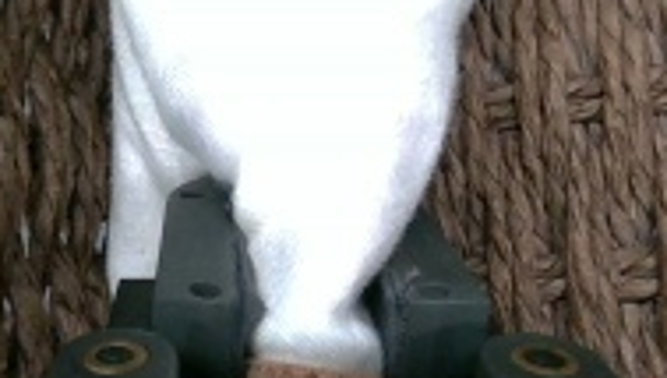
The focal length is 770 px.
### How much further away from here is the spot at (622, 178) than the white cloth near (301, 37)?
3.0 cm

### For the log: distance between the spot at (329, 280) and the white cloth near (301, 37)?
2.6 cm

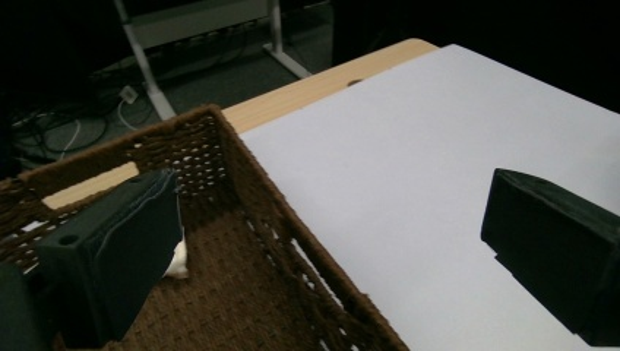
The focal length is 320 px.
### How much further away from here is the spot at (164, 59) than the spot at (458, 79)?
133.4 cm

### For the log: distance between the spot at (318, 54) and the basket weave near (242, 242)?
180.9 cm

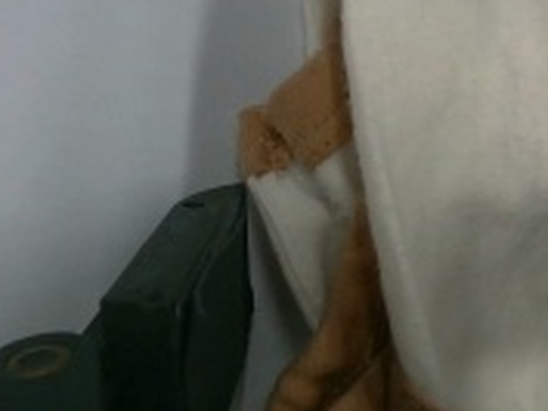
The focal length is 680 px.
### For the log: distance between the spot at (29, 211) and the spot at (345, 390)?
5.2 cm

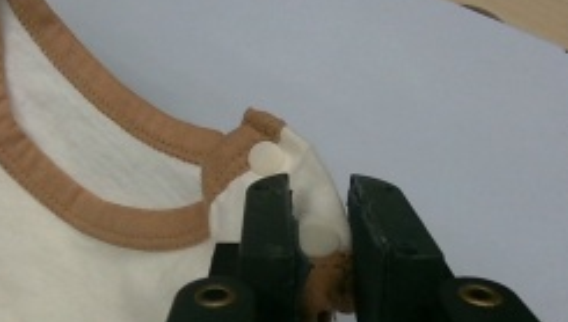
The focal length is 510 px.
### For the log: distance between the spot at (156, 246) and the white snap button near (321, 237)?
7.4 cm

